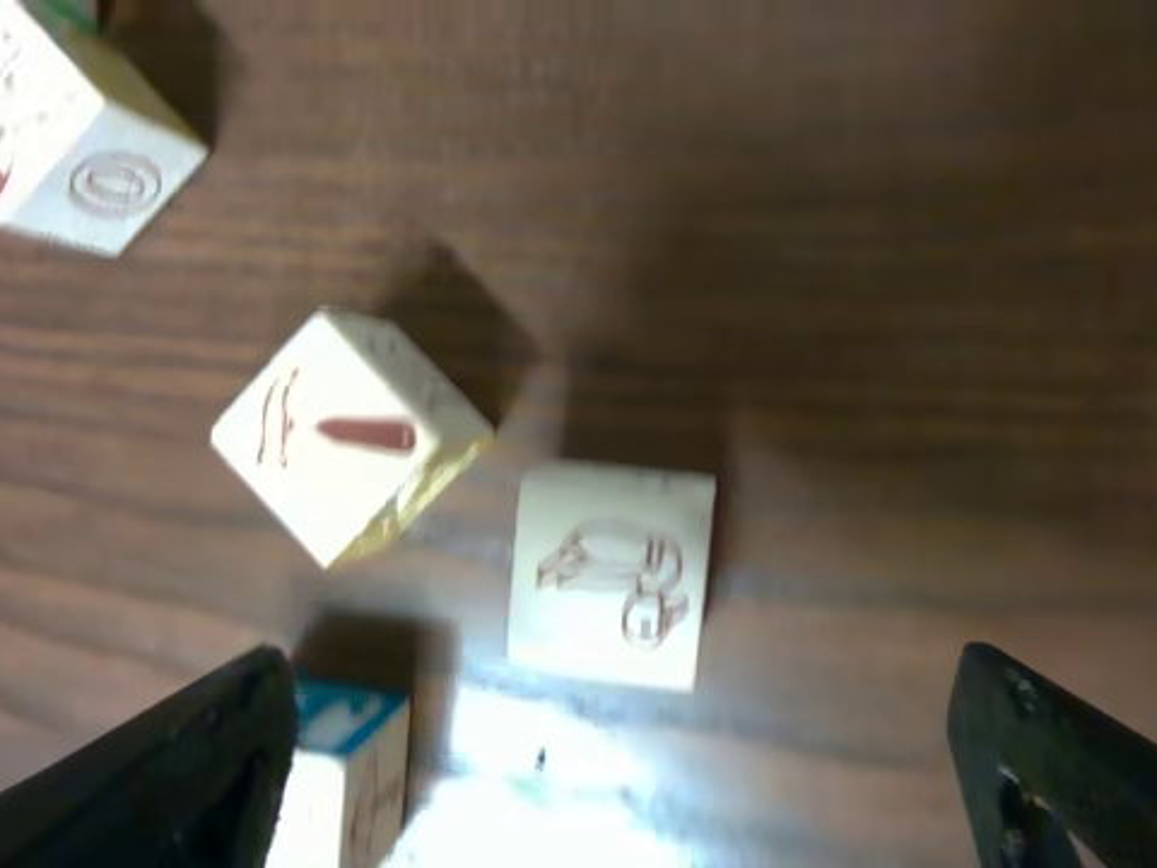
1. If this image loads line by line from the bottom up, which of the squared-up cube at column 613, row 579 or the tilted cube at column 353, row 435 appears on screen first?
the squared-up cube
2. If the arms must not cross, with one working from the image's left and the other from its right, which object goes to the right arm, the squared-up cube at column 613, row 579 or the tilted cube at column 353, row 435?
the squared-up cube
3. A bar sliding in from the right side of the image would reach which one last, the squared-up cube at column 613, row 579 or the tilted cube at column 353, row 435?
the tilted cube
